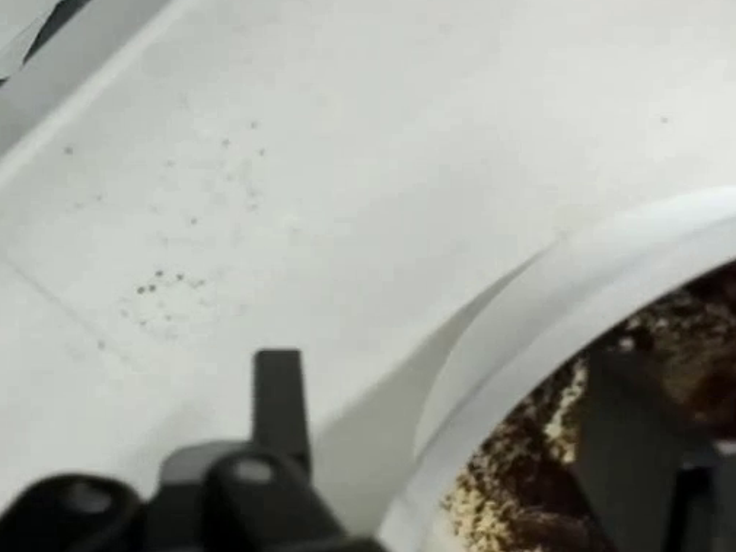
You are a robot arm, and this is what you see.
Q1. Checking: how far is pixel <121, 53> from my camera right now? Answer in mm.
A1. Around 175 millimetres.

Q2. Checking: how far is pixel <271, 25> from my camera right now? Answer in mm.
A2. Around 179 millimetres.

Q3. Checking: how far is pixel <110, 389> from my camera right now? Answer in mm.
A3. Around 205 millimetres.

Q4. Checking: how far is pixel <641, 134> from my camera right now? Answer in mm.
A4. Around 209 millimetres.

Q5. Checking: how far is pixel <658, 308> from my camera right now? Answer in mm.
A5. Around 229 millimetres.

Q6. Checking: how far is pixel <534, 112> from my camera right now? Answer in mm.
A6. Around 200 millimetres.

